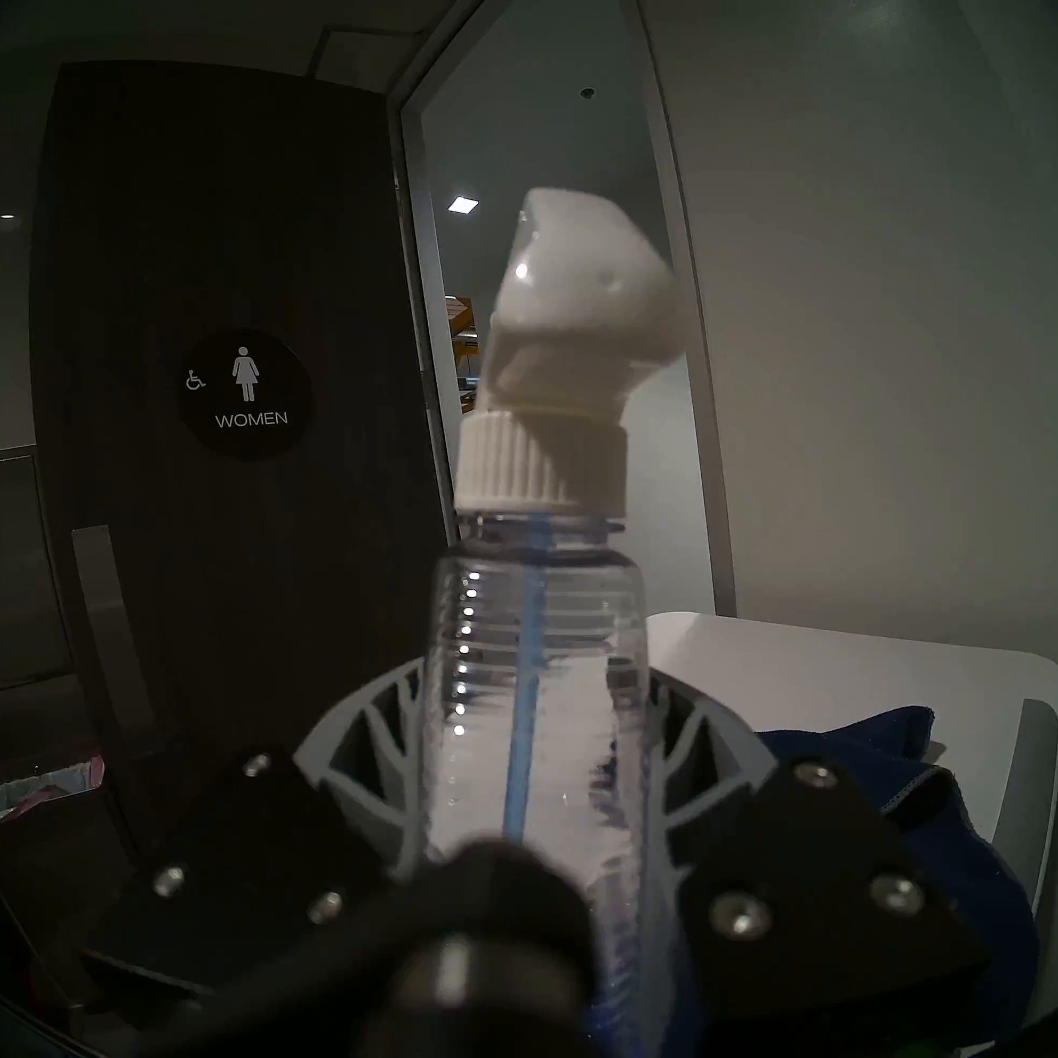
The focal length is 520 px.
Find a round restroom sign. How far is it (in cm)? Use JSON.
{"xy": [243, 391], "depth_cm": 111.1}
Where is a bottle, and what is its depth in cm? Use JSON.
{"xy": [542, 732], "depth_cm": 8.9}
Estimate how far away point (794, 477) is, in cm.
65.7
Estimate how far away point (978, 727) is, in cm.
33.2
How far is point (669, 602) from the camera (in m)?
2.87
